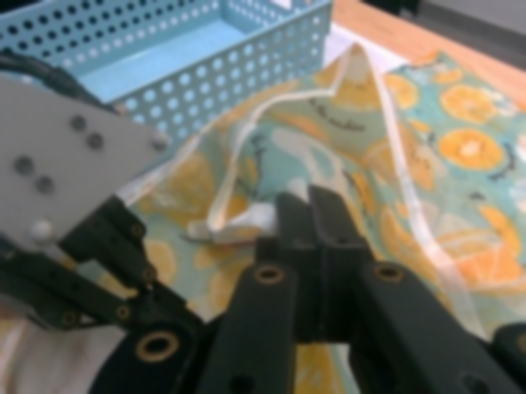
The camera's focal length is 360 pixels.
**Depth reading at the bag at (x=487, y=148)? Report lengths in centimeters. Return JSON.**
{"result_cm": 29.2}

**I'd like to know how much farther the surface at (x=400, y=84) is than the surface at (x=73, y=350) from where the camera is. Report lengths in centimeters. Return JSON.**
{"result_cm": 12.9}

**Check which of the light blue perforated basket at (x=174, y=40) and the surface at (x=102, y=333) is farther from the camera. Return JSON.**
{"result": "light blue perforated basket at (x=174, y=40)"}

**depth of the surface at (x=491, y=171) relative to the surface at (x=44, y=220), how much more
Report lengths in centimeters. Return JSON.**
{"result_cm": 16.6}

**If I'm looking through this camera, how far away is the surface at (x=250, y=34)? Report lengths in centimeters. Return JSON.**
{"result_cm": 28.5}

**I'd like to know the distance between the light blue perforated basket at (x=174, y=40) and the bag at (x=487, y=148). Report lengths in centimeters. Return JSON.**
{"result_cm": 37.5}

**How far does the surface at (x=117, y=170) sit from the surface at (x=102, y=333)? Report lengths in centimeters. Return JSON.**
{"result_cm": 14.7}

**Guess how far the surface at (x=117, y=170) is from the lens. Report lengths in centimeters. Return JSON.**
{"result_cm": 13.0}

